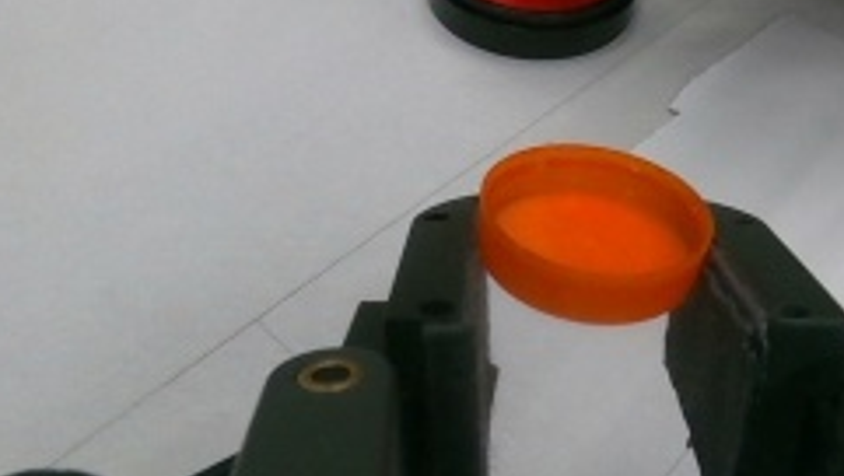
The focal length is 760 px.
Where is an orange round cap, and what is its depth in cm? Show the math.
Pixel: (593, 222)
Edges: (481, 232), (712, 232)
Span in pixels = 712 - 481 = 231 px
True span ≈ 3.2 cm
Distance = focal length * true span / span in pixels = 760 * 3.2 / 231 = 10.5 cm
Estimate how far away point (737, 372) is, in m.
0.09
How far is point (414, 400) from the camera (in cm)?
8.4
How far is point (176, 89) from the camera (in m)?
0.21
